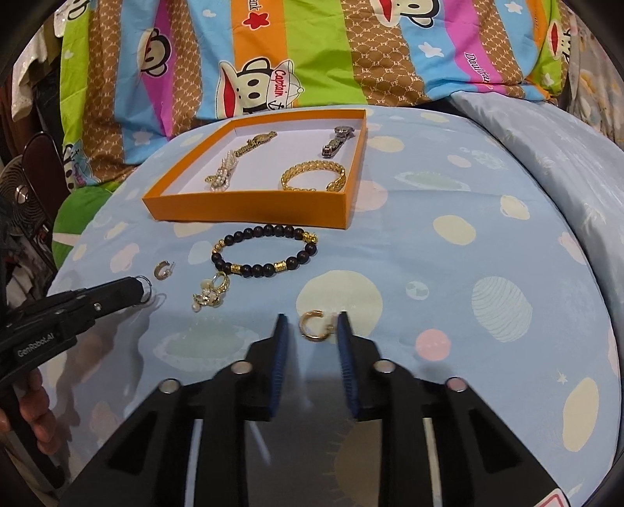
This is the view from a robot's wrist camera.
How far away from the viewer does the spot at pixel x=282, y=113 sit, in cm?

29.6 cm.

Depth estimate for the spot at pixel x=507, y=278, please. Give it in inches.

5.0 in.

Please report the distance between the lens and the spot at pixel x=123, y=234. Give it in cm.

22.4 cm.

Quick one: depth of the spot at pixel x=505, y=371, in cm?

9.2 cm.

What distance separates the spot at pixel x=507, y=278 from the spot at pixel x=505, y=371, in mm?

66 mm.

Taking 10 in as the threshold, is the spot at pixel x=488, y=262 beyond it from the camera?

No.

